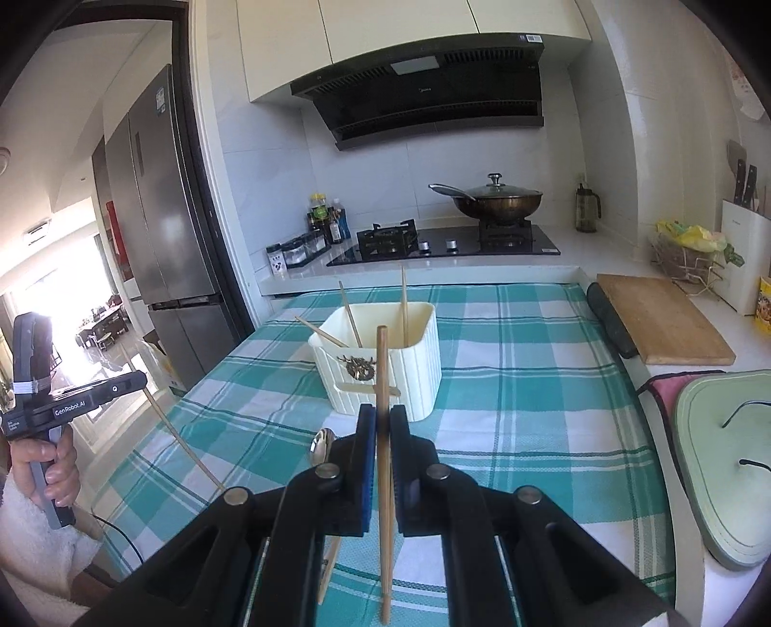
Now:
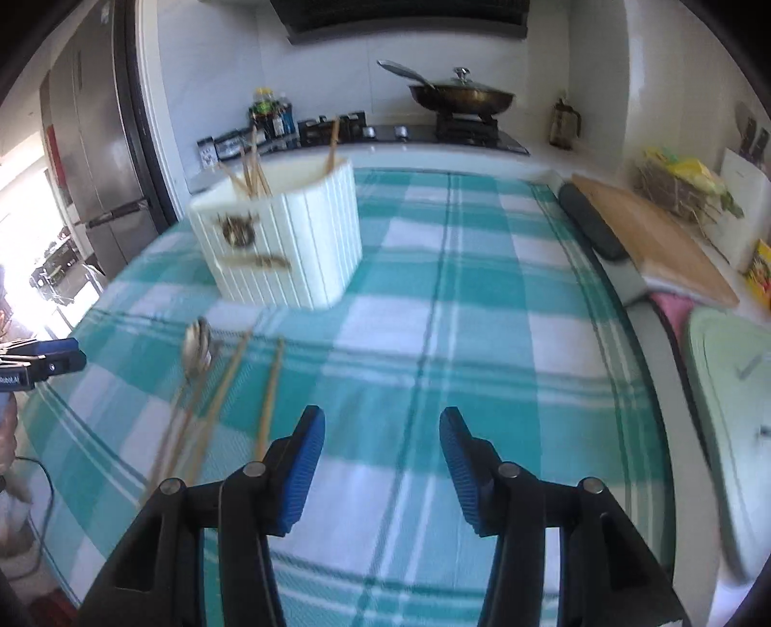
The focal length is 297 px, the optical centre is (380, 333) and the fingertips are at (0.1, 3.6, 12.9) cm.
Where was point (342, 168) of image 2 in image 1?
[431, 316]
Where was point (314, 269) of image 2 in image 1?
[417, 397]
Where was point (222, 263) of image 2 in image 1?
[341, 387]
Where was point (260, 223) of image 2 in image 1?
[380, 365]
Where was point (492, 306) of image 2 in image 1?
[539, 409]
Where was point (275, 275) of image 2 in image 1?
[387, 399]
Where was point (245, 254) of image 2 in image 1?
[364, 384]
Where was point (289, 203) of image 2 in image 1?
[403, 354]
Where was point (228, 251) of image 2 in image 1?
[348, 380]
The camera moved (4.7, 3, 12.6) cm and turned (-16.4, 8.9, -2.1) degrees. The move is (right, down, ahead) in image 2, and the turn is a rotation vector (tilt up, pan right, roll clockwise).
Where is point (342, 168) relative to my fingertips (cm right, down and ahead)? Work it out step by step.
Same point in image 1: (431, 316)
Lens distortion: too large to triangulate
Depth by eye ≈ 25.5 cm
Right of the camera ≈ -3.7 cm
Down from the camera ≈ -16.1 cm
From the fingertips = (right, down, depth) − fingertips = (-3.7, -16.1, 25.5) − (0.1, 3.6, 12.9) = (-3.8, -19.7, 12.6) cm
Between the fingers? no
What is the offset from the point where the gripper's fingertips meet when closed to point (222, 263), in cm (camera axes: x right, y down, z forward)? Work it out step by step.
Same point in image 1: (341, 387)
Lens distortion: too large to triangulate
Depth by eye ≈ 27.6 cm
Right of the camera ≈ -16.7 cm
Down from the camera ≈ -7.5 cm
From the fingertips = (right, down, depth) − fingertips = (-16.7, -7.5, 27.6) − (0.1, 3.6, 12.9) = (-16.8, -11.1, 14.7) cm
Between the fingers? no
